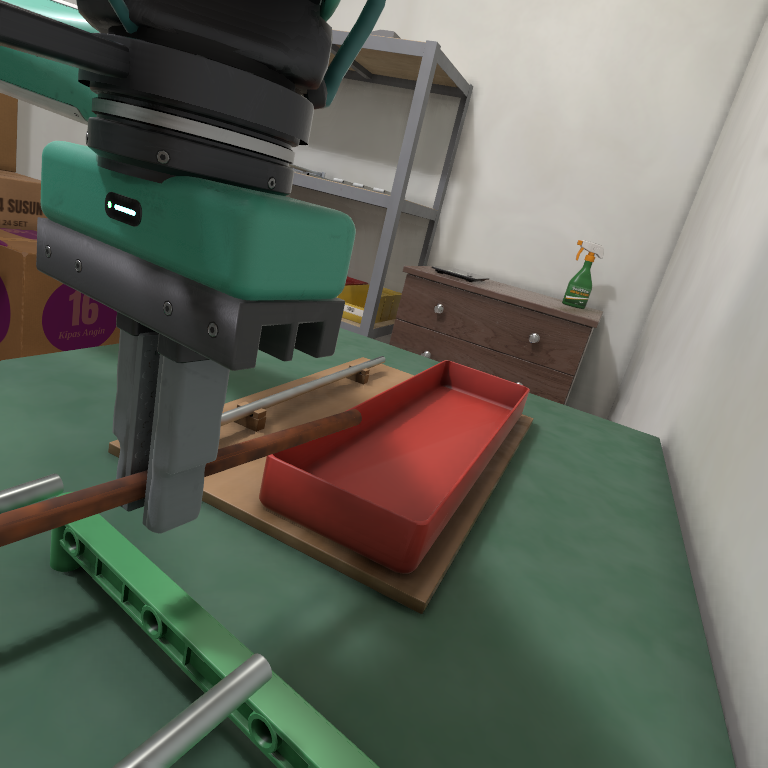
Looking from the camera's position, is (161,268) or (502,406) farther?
(502,406)

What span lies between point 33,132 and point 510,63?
213.7 centimetres

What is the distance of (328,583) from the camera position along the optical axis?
324mm

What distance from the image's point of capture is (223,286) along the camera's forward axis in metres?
0.145

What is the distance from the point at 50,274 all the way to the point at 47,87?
0.399 meters

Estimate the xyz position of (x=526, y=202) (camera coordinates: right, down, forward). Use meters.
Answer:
(0.549, -0.700, 2.056)

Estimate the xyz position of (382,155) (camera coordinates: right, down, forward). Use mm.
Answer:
(-6, -963, 2247)

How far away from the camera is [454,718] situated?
0.840ft

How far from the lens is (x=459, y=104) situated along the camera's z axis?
2084 millimetres

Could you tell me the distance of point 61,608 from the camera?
0.261 metres

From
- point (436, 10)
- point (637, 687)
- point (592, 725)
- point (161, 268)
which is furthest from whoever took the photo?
point (436, 10)

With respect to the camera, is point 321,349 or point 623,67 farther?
point 623,67

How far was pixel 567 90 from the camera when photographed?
6.328ft

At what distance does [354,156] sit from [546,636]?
2.286 metres

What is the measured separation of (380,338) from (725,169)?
1.439m

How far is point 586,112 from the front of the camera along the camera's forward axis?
1918 mm

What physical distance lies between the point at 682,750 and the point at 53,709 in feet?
0.968

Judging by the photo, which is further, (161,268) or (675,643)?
(675,643)

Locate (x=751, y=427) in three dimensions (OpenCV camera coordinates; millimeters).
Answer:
(312, 37, 453)

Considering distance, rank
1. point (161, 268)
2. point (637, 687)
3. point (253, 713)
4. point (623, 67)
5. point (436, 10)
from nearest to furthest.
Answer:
point (161, 268) < point (253, 713) < point (637, 687) < point (623, 67) < point (436, 10)

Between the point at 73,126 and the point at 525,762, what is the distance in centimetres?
318.7

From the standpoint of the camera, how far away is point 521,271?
211.2 centimetres

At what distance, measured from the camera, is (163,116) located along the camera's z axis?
0.477 feet
